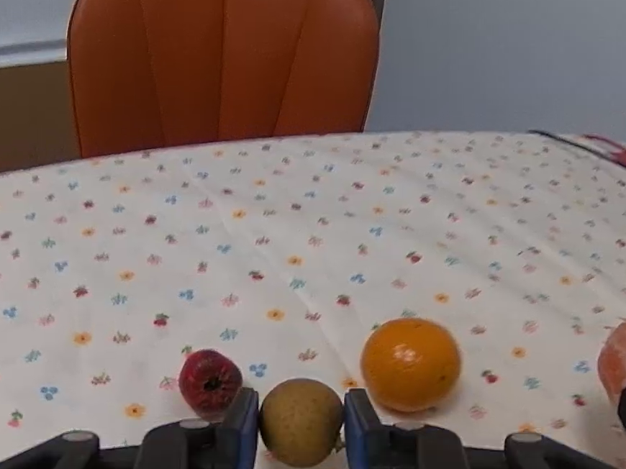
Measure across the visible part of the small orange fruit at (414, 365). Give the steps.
Physical size ≈ 4.0 cm
Opposite edges: (360, 365), (460, 365)
Size in pixels = 460 - 360 = 100 px
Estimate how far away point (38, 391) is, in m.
0.200
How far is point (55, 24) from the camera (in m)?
1.408
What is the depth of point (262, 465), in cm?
18.8
